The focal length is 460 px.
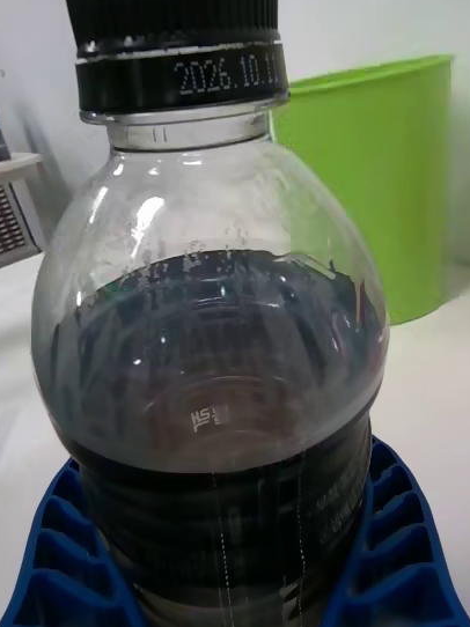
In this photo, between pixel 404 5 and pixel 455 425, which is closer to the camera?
pixel 455 425

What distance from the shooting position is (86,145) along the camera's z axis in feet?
4.652

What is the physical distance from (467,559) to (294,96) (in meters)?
0.326

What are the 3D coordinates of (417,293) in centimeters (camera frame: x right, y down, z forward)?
(16.8, -1.9, 42.0)

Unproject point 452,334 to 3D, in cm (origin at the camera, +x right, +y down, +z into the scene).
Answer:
(19.2, 1.9, 40.5)

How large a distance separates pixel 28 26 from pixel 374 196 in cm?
150.5

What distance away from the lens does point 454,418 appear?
1.056ft

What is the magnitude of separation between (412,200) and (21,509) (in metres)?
0.386

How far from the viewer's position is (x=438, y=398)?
34.0 centimetres

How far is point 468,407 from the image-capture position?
0.327 m

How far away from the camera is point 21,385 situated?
0.474 m

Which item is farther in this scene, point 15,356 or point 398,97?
point 15,356

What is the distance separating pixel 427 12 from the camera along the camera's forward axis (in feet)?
1.378

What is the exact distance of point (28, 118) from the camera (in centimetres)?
186.0

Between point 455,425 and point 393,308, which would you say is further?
point 393,308

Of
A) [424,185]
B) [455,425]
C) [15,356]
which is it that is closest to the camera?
[455,425]

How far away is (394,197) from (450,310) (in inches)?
5.42

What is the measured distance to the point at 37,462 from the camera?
14.46 inches

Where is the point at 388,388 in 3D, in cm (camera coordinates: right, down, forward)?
(12.1, 5.9, 36.1)

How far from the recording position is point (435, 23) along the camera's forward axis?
419 mm

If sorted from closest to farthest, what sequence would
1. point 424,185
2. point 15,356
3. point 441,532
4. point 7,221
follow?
point 441,532 → point 424,185 → point 15,356 → point 7,221

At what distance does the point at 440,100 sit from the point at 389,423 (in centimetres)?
25.7

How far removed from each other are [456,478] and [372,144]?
0.244 meters
